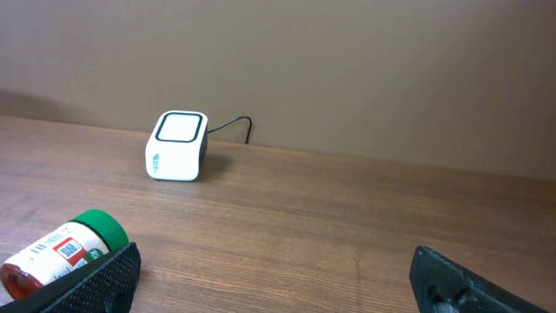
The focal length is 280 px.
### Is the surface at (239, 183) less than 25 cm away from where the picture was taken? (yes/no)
no

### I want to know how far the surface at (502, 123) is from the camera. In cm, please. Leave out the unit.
55.6

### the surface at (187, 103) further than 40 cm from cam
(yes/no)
yes

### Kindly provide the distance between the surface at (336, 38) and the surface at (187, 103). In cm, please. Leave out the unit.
34.1

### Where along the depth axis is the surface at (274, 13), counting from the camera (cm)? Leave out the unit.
52.3

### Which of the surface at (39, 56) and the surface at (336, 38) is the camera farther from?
surface at (39, 56)

